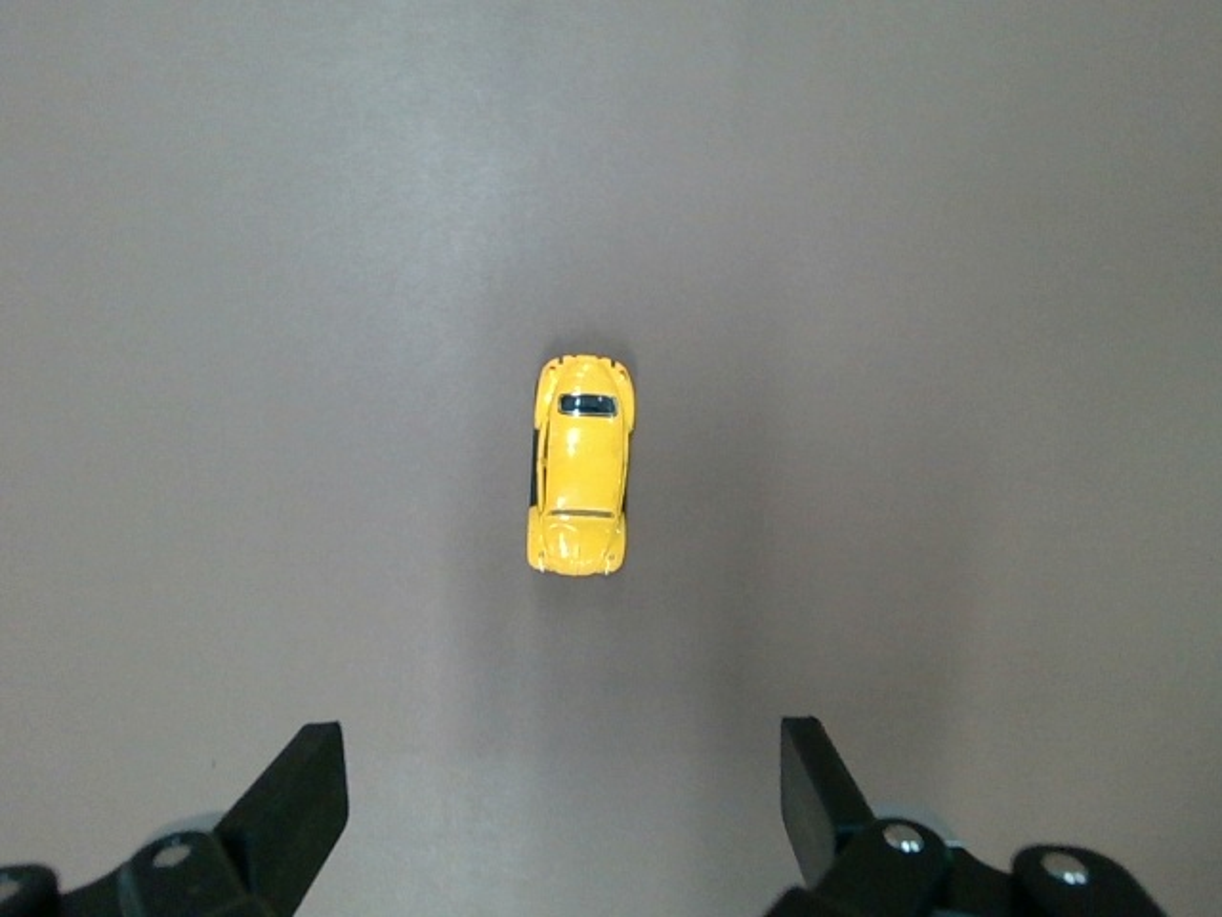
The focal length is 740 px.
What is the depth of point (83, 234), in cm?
32.9
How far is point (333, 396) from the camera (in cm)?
35.4
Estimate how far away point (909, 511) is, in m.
0.395
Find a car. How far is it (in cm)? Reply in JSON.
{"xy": [579, 465], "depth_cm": 34.0}
